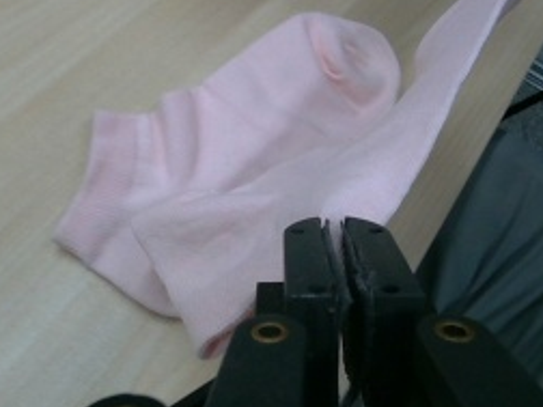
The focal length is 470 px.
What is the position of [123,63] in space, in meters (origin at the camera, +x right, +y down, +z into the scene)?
(-0.073, -0.069, 0.239)

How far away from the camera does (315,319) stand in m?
0.078

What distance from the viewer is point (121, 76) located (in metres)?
0.236

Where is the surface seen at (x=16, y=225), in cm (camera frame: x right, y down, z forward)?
(-10.5, 0.9, 19.6)

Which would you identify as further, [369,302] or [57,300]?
[57,300]

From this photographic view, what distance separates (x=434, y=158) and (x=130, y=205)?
0.151 m

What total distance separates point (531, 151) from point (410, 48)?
11.0 centimetres

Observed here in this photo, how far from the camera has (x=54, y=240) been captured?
0.643 ft

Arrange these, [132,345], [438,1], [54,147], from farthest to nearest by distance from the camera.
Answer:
1. [438,1]
2. [54,147]
3. [132,345]

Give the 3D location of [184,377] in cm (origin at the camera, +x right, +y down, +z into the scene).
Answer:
(-3.3, 6.7, 17.9)

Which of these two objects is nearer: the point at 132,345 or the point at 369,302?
the point at 369,302

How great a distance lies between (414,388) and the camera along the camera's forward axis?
72mm

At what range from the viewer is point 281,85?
0.812ft

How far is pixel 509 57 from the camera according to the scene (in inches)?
10.96

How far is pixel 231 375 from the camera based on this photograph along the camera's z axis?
0.062 meters

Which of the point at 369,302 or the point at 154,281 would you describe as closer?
the point at 369,302

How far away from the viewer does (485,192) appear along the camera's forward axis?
284 millimetres

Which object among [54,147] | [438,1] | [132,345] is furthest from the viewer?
[438,1]

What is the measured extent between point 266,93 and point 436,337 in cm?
19.4

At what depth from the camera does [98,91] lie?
0.230 metres

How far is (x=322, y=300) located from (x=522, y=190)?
25.6cm

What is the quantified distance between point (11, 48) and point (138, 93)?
0.064 m

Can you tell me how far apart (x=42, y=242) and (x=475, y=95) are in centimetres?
23.2
